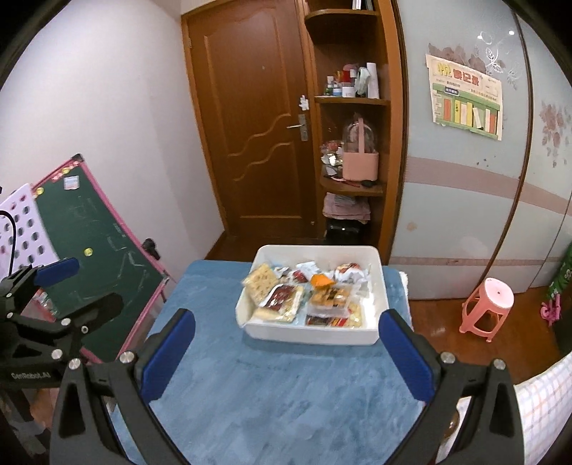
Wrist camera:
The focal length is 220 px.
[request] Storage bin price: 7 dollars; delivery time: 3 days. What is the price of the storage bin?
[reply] 7 dollars
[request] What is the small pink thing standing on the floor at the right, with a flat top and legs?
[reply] It is a small pink plastic stool.
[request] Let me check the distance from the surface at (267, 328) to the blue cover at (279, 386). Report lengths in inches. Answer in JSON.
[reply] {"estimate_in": 5.0}
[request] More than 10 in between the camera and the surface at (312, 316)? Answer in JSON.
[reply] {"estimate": true}
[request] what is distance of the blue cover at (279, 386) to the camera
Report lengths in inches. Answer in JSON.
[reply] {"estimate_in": 14.7}
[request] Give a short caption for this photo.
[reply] White bin of packets on a blue surface
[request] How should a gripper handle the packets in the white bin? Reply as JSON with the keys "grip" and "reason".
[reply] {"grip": "gentle", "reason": "The packets look soft and could be crushed or torn by a hard squeeze."}
